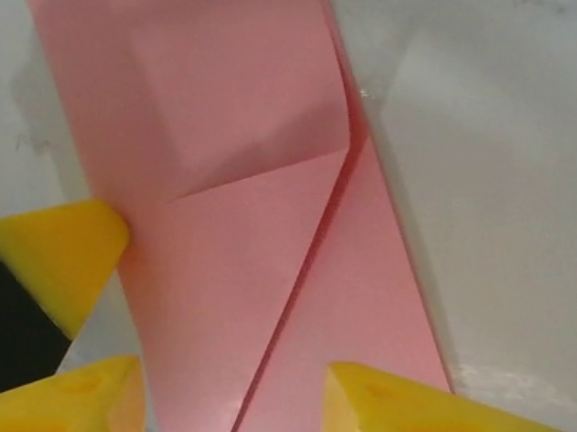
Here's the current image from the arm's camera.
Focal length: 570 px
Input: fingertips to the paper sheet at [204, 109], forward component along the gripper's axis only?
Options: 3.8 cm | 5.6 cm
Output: 5.6 cm
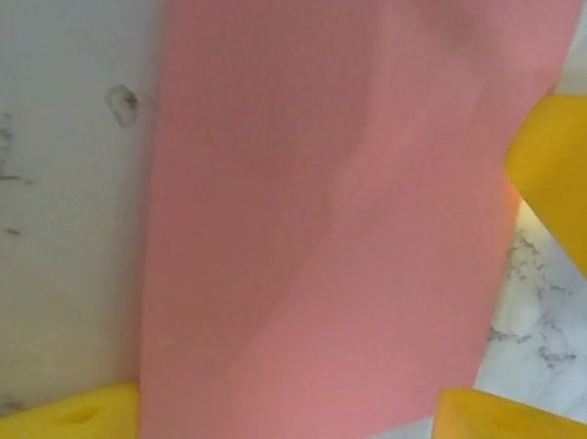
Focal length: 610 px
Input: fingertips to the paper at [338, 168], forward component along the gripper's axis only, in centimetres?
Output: 2.6 cm
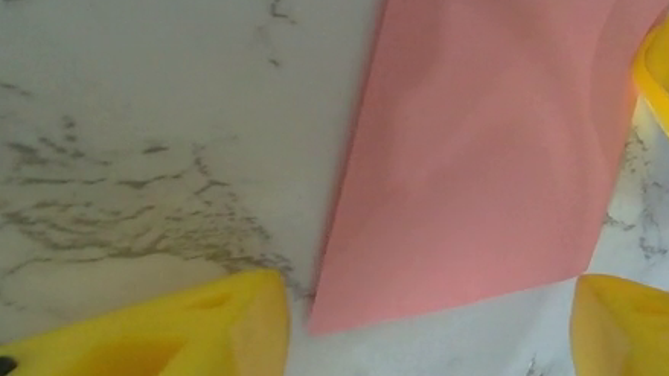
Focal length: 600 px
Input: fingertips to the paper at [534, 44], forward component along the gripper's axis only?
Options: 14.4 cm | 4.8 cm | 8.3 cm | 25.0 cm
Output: 4.8 cm
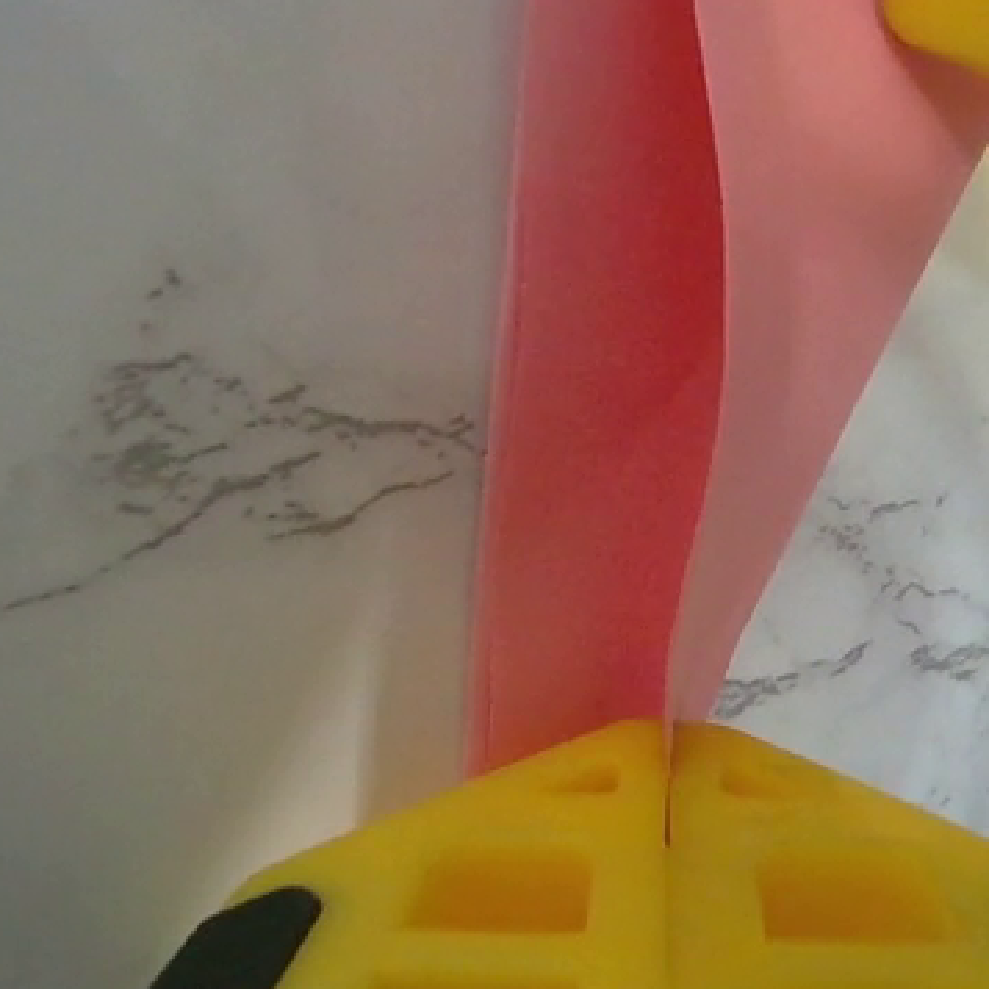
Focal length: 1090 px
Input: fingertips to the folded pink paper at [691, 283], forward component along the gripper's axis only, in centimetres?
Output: 2.1 cm
